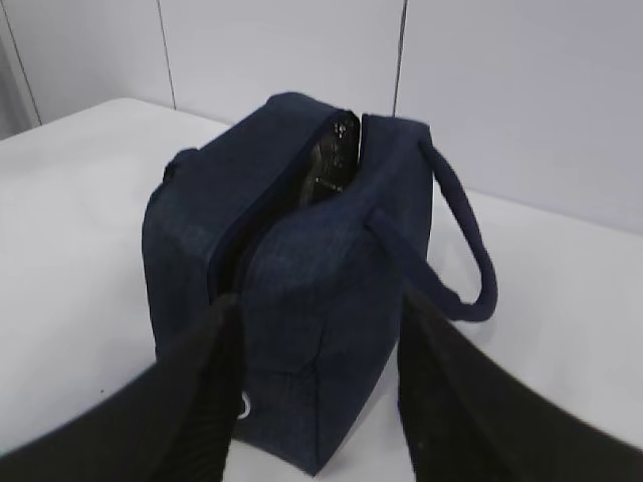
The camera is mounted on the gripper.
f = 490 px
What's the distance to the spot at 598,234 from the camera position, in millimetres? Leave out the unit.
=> 581
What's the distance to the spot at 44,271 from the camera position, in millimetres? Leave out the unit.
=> 528
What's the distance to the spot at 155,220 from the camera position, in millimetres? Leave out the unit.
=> 287
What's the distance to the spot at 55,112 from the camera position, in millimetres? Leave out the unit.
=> 1075
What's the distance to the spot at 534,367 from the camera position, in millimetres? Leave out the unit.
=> 417
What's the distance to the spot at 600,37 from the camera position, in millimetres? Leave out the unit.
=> 495
